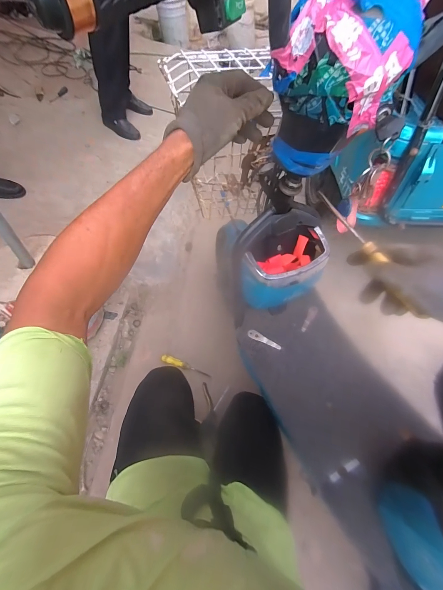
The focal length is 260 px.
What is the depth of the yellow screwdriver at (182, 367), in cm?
98.5
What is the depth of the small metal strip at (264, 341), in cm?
72.1
